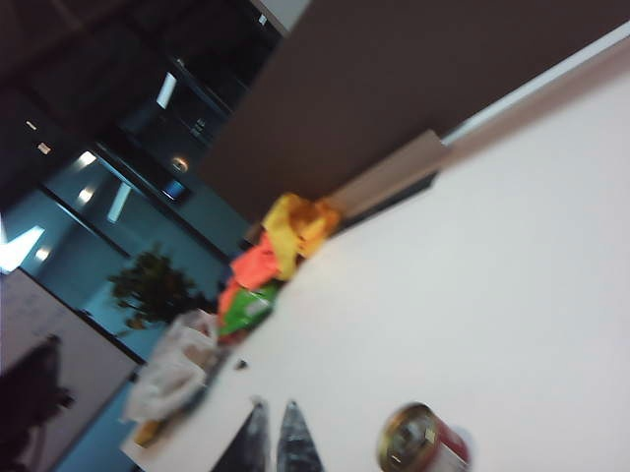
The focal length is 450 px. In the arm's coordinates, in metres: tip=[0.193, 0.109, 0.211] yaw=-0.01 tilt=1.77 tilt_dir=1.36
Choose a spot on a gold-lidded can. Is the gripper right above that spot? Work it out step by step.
Gold-lidded can: at (416, 442)
Where the gripper would land: below the picture
Gap right in the picture ≈ -0.053 m
Gap up in the picture ≈ 0.177 m
Picture right, in the arm's axes = (cos(yaw), sin(yaw)) = (cos(-0.01), sin(-0.01)) = (1.000, -0.010)
Picture up, in the arm's axes = (-sin(yaw), cos(yaw)) = (0.010, 1.000)
Move = gap right × picture right + gap up × picture up = -0.053 × (1.000, -0.010) + 0.177 × (0.010, 1.000) = (-0.051, 0.178) m
Goal = tip + move = (0.193, 0.109) + (-0.051, 0.178) = (0.142, 0.287) m
Length of the move = √((-0.051)² + 0.178²) = 0.185 m
Lined up (within 0.02 m)? 0.185 ≥ 0.02, so no
